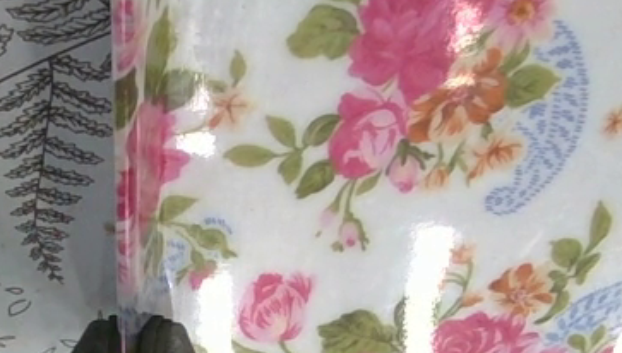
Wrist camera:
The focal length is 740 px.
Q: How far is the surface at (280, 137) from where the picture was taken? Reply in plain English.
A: The surface at (280, 137) is at a depth of 5.4 inches.
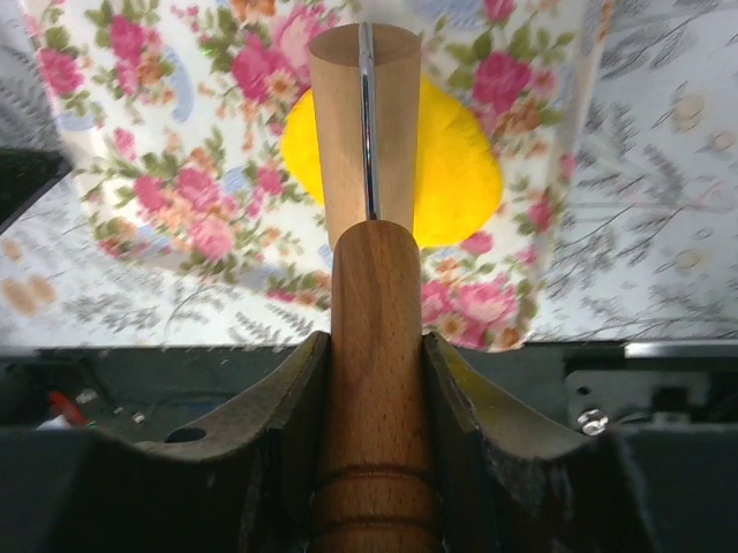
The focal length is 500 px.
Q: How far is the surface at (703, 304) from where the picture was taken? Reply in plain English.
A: The surface at (703, 304) is at a depth of 9.2 inches.
